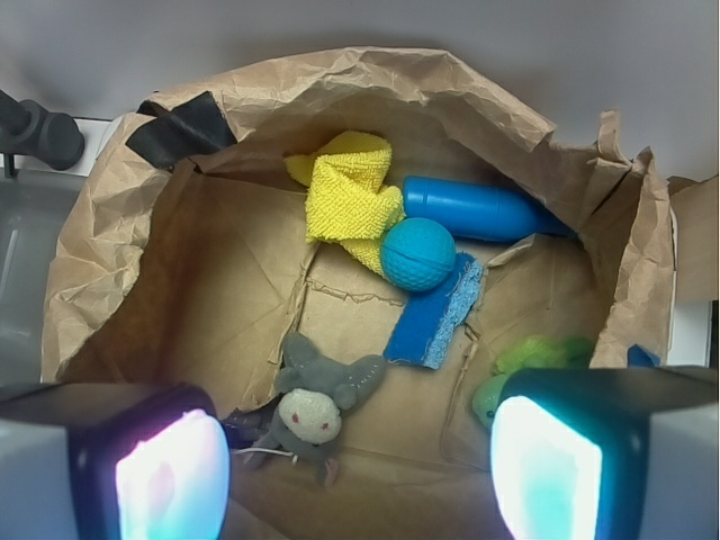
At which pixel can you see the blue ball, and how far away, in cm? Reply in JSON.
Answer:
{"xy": [416, 253], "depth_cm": 18.6}

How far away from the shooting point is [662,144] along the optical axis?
19.1 centimetres

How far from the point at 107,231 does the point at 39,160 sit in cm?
20.1

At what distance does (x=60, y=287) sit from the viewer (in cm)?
13.9

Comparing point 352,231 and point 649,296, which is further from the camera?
point 352,231

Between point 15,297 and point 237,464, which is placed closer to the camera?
point 237,464

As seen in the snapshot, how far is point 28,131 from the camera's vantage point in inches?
9.56

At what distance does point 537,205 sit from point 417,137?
0.261ft

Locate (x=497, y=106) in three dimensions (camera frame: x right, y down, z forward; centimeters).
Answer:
(6.5, -7.1, 15.1)

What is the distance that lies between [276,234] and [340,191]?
0.07 metres

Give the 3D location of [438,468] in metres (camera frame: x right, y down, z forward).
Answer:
(0.057, 0.114, 0.215)

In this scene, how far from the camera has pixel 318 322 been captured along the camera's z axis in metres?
0.23

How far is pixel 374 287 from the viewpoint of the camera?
0.767ft

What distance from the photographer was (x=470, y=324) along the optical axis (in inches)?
8.74

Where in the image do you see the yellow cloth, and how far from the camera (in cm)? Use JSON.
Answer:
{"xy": [349, 197], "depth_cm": 18.5}

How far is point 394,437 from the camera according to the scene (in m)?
0.22

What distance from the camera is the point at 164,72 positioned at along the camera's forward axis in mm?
221

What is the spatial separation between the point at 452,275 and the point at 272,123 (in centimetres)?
12.3

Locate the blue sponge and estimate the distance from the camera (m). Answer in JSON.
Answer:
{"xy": [434, 322], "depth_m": 0.202}

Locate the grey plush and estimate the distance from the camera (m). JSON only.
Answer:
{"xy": [309, 412], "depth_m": 0.182}

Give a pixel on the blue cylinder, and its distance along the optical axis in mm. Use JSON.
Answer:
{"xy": [478, 210], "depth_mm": 212}

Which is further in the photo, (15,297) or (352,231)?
(15,297)
